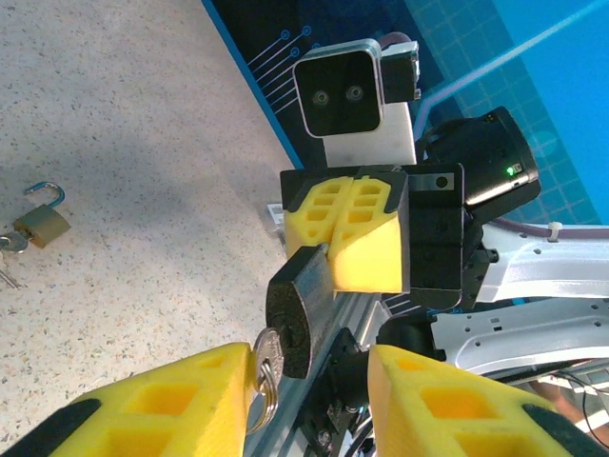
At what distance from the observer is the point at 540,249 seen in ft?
1.017

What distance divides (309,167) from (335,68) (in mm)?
574

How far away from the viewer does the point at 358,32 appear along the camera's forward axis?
0.652 meters

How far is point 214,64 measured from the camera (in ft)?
1.968

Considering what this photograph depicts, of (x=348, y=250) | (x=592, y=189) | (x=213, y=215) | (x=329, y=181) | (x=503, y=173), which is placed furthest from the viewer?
(x=592, y=189)

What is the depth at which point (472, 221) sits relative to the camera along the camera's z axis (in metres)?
0.274

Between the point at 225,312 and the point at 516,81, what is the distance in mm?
575

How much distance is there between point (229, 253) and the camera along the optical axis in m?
0.426

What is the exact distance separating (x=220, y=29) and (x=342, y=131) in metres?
0.617

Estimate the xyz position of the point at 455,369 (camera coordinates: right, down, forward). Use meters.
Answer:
(0.031, 0.029, 0.075)

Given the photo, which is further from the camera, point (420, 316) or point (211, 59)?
point (211, 59)

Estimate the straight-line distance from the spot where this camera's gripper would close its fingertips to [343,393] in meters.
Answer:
0.396

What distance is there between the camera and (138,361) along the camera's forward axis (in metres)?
0.279

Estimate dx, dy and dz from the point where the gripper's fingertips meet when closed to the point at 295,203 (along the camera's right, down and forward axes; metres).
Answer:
(-0.005, -0.046, 0.080)

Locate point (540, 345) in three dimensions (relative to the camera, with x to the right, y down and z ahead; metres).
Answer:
(0.232, 0.115, 0.361)

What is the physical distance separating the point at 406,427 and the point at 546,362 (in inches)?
15.30

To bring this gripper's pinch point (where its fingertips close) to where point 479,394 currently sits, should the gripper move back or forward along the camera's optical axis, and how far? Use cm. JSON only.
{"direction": "back", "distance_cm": 2.5}

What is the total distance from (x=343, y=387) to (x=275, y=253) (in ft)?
0.620

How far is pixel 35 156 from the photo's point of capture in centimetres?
28.2

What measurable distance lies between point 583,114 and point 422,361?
679mm

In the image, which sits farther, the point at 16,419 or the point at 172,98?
the point at 172,98

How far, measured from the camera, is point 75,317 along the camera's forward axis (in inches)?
10.06

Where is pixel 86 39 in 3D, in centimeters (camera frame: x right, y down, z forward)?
(-22.7, -19.6, 38.0)

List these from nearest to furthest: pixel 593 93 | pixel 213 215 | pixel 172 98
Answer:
pixel 213 215 → pixel 172 98 → pixel 593 93

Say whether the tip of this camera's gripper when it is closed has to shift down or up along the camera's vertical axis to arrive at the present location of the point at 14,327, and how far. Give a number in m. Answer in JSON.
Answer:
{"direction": "down", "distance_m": 0.026}

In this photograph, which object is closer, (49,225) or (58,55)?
(49,225)

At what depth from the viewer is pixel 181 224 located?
1.251 ft
